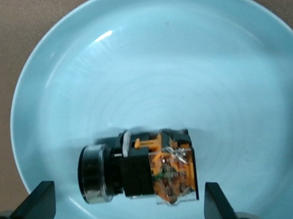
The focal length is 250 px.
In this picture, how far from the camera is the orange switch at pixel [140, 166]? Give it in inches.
~5.6 in
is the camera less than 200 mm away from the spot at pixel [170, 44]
yes
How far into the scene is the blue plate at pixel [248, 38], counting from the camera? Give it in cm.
~13.6 cm
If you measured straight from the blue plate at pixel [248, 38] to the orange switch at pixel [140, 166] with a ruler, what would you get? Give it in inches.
~3.6 in
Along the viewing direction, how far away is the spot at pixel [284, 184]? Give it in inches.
~6.4 in
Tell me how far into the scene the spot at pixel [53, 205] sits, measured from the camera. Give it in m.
~0.154 m
